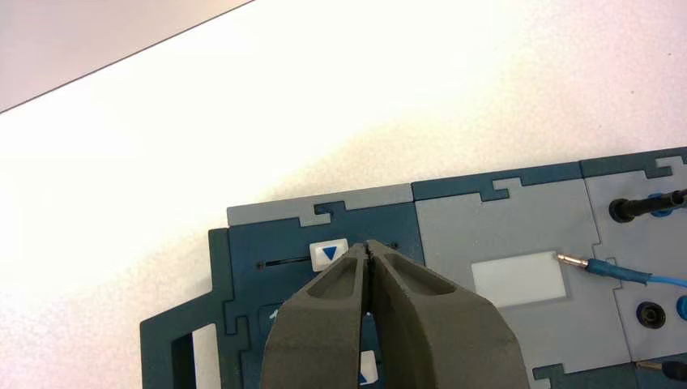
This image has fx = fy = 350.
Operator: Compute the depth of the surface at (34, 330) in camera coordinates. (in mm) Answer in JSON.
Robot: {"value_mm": 247}
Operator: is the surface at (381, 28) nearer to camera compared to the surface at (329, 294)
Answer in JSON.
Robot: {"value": false}
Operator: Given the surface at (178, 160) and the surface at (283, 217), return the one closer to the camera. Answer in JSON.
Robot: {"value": "surface at (283, 217)"}
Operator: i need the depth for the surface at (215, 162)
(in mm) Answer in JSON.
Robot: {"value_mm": 274}
